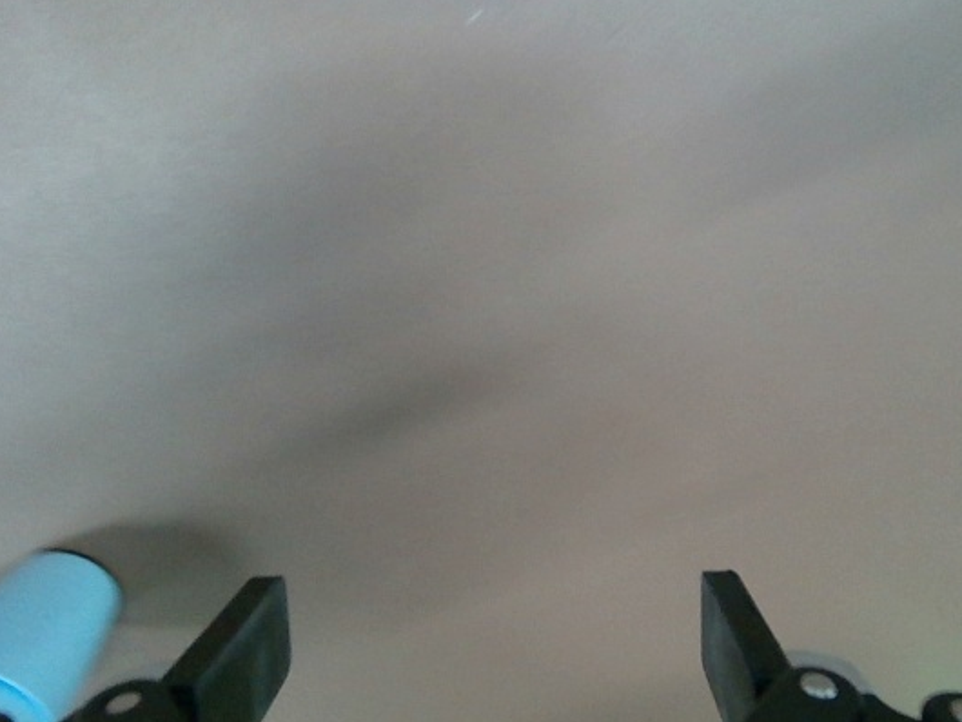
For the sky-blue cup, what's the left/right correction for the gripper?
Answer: 236 millimeters to the left
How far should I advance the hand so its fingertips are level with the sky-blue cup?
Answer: 165 millimeters
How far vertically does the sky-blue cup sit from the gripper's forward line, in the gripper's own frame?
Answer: 109 millimeters down
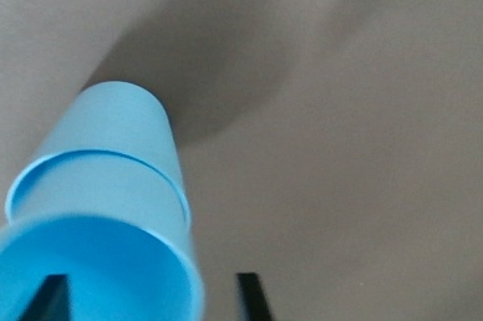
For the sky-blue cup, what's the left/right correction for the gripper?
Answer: 15 millimeters to the left
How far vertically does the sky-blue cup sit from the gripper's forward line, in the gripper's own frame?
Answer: 33 millimeters up
